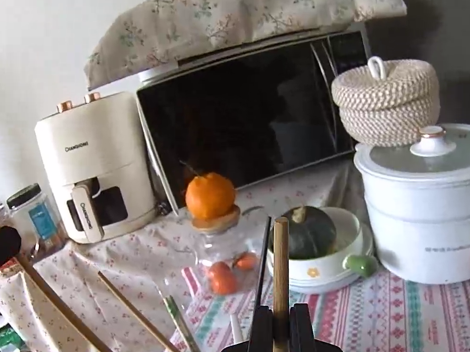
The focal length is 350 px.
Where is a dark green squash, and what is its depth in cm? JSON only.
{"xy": [312, 233], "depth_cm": 52.4}
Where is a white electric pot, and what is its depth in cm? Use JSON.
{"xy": [428, 190], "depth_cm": 39.9}
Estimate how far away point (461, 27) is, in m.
0.57
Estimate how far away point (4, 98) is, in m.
0.73
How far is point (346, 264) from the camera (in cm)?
50.1
